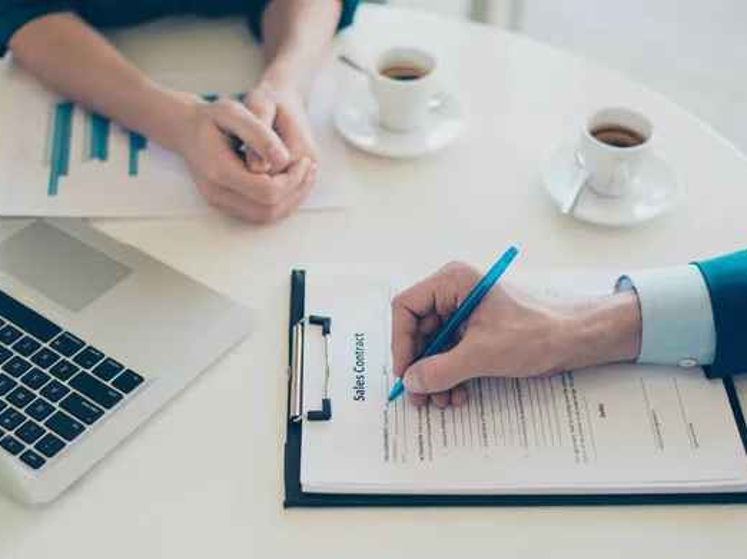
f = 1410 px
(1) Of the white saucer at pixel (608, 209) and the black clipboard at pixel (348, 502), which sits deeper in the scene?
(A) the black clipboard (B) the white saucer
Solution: B
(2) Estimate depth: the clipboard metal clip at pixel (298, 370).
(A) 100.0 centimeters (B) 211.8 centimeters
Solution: A
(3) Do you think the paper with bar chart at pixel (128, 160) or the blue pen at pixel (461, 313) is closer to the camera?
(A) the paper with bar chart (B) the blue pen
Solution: B
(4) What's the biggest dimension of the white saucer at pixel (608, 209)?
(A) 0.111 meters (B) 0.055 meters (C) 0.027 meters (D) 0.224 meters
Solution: A
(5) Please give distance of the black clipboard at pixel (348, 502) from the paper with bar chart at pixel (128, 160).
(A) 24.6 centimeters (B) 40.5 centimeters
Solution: B
